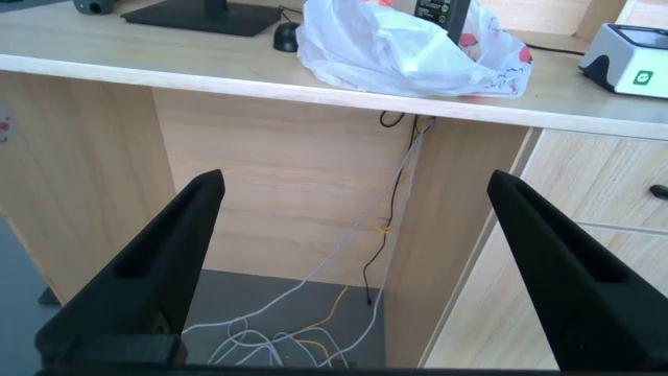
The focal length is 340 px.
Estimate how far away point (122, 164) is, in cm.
82.8
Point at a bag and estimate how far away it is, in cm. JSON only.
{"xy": [372, 48], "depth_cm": 30.0}
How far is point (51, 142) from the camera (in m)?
0.634
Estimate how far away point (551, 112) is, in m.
0.376
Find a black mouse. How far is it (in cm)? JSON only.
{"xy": [284, 36], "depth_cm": 49.5}
